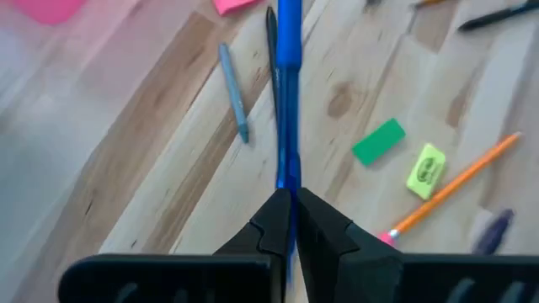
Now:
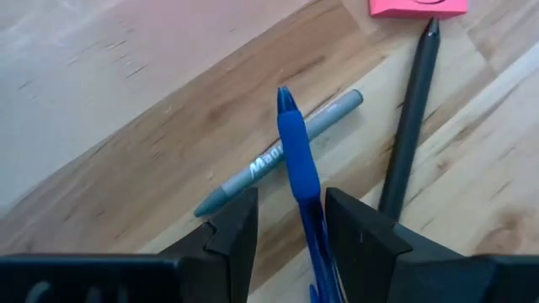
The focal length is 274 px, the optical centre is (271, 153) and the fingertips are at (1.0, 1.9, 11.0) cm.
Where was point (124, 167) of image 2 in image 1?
[124, 138]
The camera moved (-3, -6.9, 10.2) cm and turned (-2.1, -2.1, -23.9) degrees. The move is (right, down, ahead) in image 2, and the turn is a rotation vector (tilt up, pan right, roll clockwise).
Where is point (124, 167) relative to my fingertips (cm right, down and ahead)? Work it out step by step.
In image 1: (124, 138)
Lens distortion: small
With the camera's turn undone = (124, 138) rotated by (2.1, 2.1, 23.9) degrees = (156, 73)
Parallax in y = 73 - 167 = -94 px
Pixels from centre = 73 - 153 = -80 px
Depth = (focal length · move down - pixels from centre · move ahead) / parallax = (274 · (-6.9) - (-80) · 10.2) / (-94) = (-1890.6 - (-816)) / (-94) = -1074.6 / (-94) = 11.4 cm
Right of the camera = (x - centre x) · depth / focal length = (124 - 271) · 11.4 / 274 = -6.1 cm
Down from the camera = (y - centre y) · depth / focal length = (167 - 153) · 11.4 / 274 = 0.6 cm
Offset = (right, down, depth) - fingertips = (-6.1, 0.6, 11.4) - (1.0, 1.9, 11.0) = (-7.1, -1.3, 0.4) cm
Is that point where the fingertips would close? no
